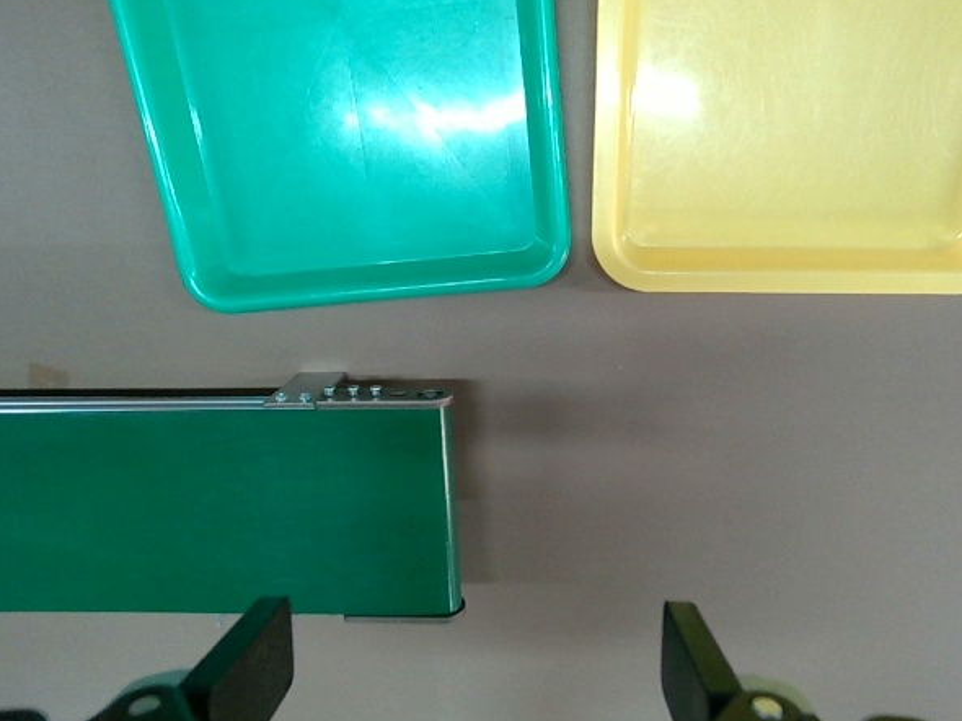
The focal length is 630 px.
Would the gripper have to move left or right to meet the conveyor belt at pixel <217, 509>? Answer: left
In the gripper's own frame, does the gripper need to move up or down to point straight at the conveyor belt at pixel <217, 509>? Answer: down
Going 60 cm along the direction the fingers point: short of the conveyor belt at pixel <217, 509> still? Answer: no
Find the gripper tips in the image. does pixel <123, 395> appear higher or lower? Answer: higher
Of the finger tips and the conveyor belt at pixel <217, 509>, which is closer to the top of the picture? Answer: the conveyor belt at pixel <217, 509>
